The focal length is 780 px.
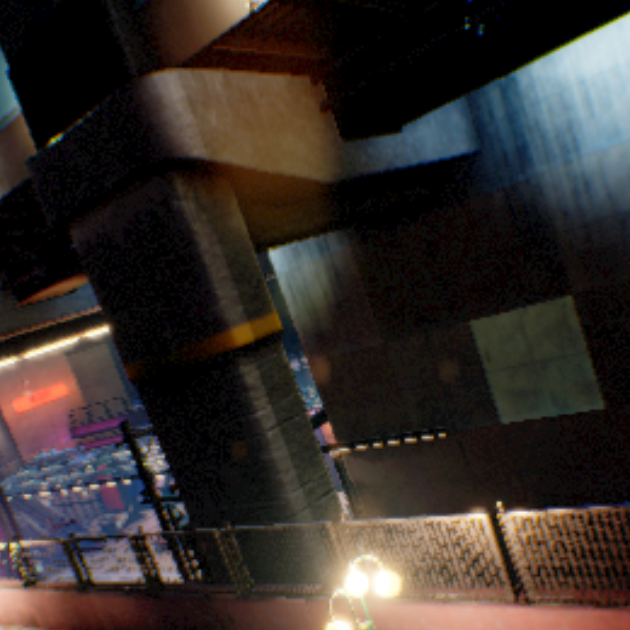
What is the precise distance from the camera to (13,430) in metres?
56.2

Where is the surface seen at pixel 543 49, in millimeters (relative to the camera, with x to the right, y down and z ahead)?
(4047, -4552, 14334)

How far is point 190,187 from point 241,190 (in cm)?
153

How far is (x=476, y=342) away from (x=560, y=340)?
2411 mm

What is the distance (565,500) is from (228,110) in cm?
1370

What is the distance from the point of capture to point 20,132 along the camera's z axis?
54.1 feet

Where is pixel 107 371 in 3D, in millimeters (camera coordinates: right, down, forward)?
(-17593, 5225, 66256)

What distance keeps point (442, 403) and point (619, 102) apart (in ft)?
29.9

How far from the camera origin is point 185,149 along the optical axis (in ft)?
42.3

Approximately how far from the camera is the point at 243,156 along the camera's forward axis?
13.7m

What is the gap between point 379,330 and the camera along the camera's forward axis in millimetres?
23163

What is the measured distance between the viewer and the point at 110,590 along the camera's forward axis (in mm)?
14657

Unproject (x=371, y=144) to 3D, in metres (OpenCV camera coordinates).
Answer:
(1.18, -3.38, 16.52)

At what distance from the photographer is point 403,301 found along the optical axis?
881 inches

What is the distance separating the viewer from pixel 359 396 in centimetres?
2428

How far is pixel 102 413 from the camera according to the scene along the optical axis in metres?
64.9
